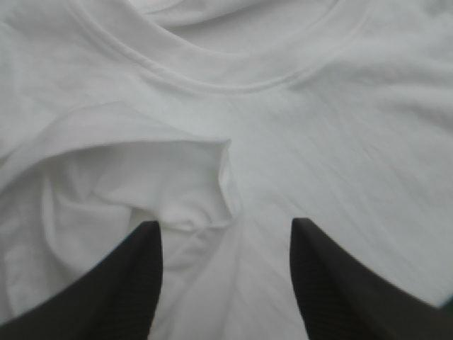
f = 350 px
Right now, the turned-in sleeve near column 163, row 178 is ten centimetres from the gripper tips.
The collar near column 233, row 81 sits twelve centimetres from the gripper's fingertips.
